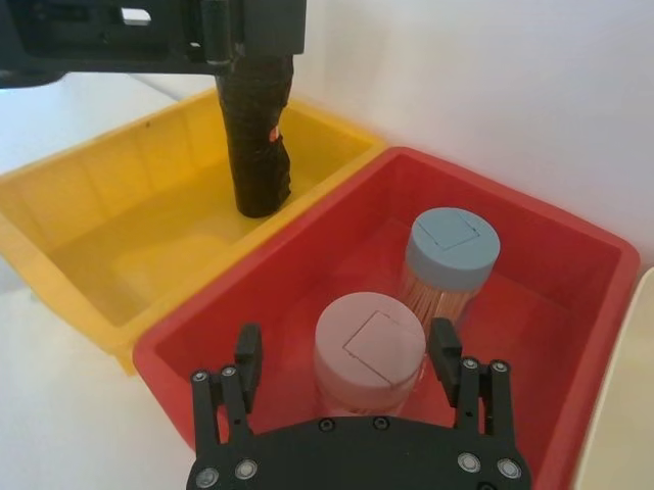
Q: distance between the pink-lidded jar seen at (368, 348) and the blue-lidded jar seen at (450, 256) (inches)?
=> 2.9 inches
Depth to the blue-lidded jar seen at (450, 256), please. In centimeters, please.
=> 21.7 centimeters
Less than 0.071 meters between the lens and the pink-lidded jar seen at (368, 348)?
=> No
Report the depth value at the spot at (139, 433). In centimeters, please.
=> 22.9 centimeters
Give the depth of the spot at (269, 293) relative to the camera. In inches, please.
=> 9.8 inches
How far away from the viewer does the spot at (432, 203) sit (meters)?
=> 0.316 meters
